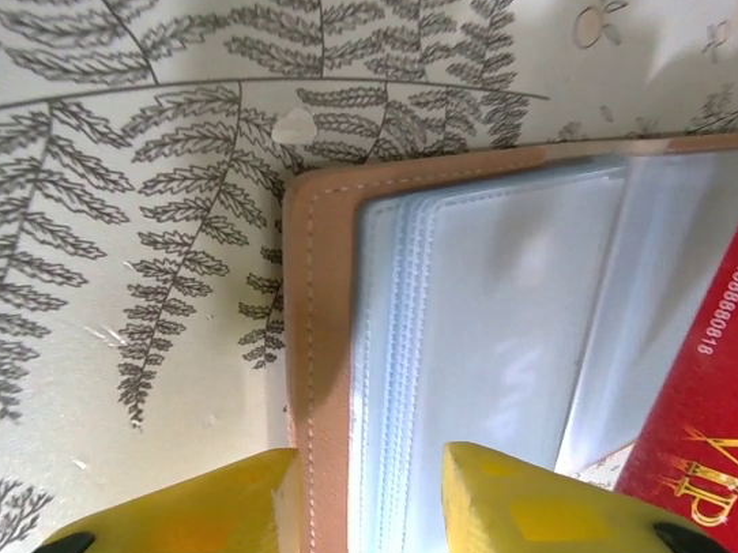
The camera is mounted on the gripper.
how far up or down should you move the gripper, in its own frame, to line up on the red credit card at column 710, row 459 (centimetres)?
2.1cm down
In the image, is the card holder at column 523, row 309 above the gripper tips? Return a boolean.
true
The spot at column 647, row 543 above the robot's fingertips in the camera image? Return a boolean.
false
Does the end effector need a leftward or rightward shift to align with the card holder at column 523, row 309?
right
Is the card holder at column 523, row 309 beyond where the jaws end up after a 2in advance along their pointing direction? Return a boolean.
false
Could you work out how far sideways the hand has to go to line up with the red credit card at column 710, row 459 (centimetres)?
8.0cm right
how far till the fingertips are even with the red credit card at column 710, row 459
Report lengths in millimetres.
23mm
